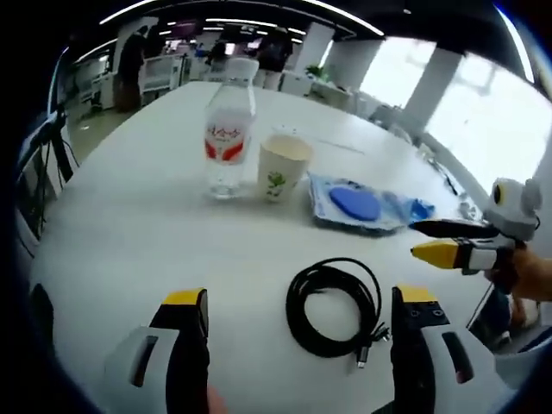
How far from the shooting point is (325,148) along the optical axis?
18.04 inches

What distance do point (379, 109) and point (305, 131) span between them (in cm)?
263.9

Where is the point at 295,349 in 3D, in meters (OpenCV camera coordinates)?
(0.002, 0.132, 0.140)

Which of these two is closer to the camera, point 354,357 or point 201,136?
point 354,357

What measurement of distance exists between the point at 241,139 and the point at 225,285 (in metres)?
0.153

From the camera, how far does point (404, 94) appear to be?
2346mm

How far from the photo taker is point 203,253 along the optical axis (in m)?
0.180

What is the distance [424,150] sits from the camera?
109.0 cm

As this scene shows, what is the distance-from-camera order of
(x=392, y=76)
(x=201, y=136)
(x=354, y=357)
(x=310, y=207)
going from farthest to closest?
1. (x=392, y=76)
2. (x=201, y=136)
3. (x=310, y=207)
4. (x=354, y=357)

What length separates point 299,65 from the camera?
3.985m

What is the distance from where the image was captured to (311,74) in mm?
2674

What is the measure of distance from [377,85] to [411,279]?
4.201 m

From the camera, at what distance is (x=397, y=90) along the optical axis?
8.135 feet

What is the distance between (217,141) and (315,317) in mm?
212

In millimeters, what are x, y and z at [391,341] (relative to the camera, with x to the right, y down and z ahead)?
(123, 163, 163)

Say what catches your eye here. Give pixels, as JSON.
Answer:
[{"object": "black coiled cable", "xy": [335, 306]}, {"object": "table", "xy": [122, 233]}]

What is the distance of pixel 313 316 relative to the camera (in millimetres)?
170
